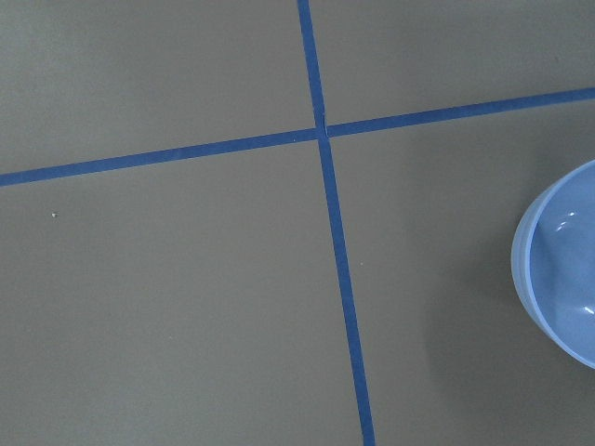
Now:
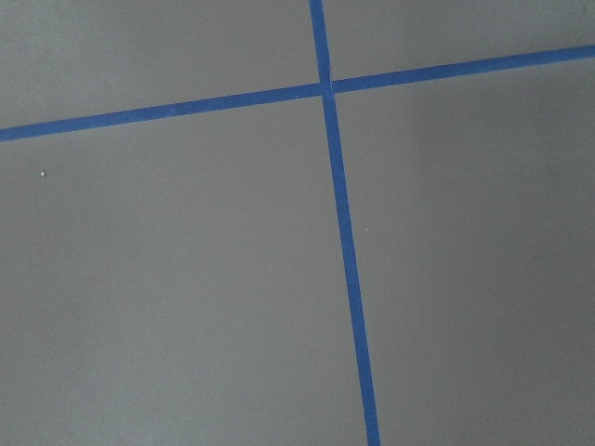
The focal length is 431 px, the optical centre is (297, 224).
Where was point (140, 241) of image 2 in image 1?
[146, 277]
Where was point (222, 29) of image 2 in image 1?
[224, 79]
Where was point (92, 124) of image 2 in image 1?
[101, 167]
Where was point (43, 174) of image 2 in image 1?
[54, 214]
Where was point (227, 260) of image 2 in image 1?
[229, 295]
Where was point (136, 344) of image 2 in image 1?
[141, 378]
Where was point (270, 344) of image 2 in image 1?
[271, 375]
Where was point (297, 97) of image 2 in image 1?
[294, 140]
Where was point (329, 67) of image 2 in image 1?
[324, 114]
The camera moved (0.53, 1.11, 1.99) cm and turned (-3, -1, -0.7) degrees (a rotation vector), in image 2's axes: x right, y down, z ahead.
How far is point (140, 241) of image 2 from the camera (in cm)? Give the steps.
Match in image 1: (146, 277)
Lens distortion: small
With the camera's turn undone = (146, 277) rotated by (3, 1, 0.7) degrees = (155, 252)
Parallax in x = 155 − 140 = 15 px
Pixels from centre = 155 − 297 = -142 px
Depth = (focal length × move right − pixels from centre × move ahead) / parallax = (431 × 0.53 − (-142) × 1.99) / 15 = (228.43 − (-282.58)) / 15 = 511.01 / 15 = 34.1 cm
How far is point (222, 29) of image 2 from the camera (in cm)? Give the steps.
Match in image 1: (224, 79)
Lens distortion: small
With the camera's turn undone = (224, 79) rotated by (3, 1, 0.7) degrees = (232, 53)
Parallax in y = 53 − 29 = 24 px
Pixels from centre = 53 − 224 = -171 px
Depth = (focal length × move down − pixels from centre × move ahead) / parallax = (431 × 1.11 − (-171) × 1.99) / 24 = (478.41 − (-340.29)) / 24 = 818.7 / 24 = 34.1 cm
